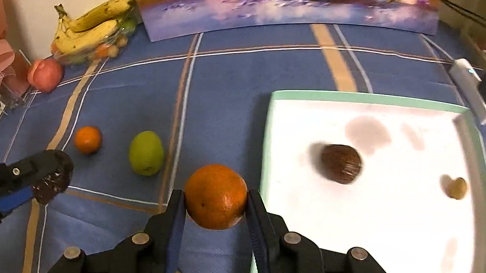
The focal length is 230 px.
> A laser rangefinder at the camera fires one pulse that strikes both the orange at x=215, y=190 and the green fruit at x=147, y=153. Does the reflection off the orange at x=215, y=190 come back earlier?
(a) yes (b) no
(a)
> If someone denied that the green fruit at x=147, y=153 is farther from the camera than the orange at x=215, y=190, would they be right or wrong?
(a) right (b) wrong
(b)
